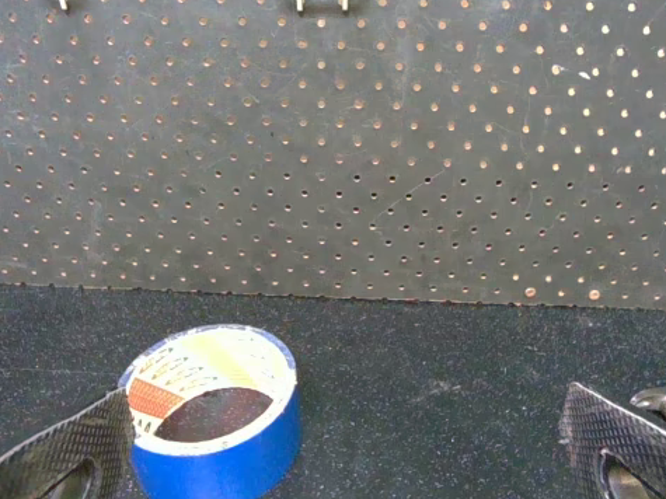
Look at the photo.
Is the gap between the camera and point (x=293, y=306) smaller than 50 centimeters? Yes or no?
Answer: yes
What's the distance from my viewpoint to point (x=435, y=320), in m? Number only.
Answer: 0.357
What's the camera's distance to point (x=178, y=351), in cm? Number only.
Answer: 27.1
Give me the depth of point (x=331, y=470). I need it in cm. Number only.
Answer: 24.9
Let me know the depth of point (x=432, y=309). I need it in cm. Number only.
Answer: 37.0
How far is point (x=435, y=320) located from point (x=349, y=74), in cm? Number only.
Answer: 19.2
